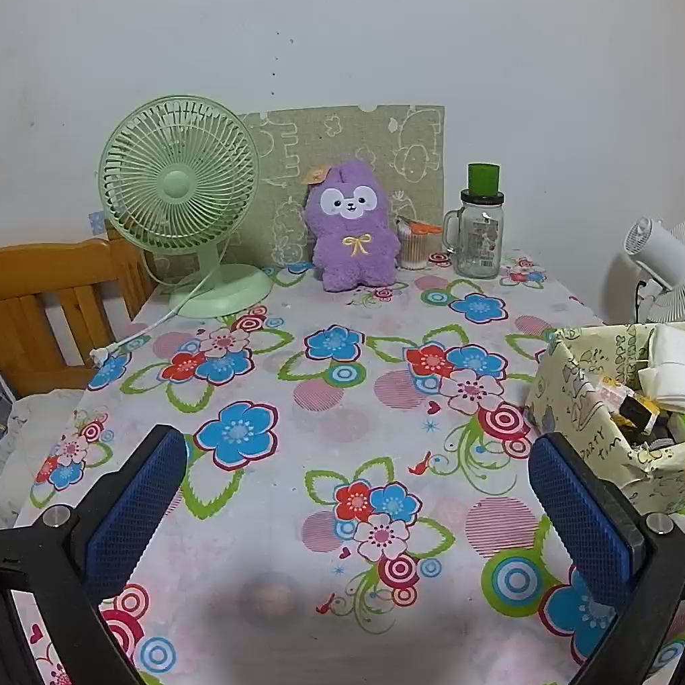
The green lid is placed, relative to the pale yellow patterned box located at (669, 479), to the left in this shot.
In this shot, the vertical image direction of the green lid with respect to the wooden bedframe is up.
the depth move for the wooden bedframe to reach the green desk fan, relative to the camera, is closer
If the robot picked up the green desk fan, it would carry it to the pale yellow patterned box located at (669, 479) by moving it to the right in the frame.
The vertical direction in the picture that takes the wooden bedframe to the green desk fan is up.
To sit at the horizontal centre of the frame, the wooden bedframe should move right.
the green lid is the destination; in depth from the camera, the pale yellow patterned box located at (669, 479) goes farther
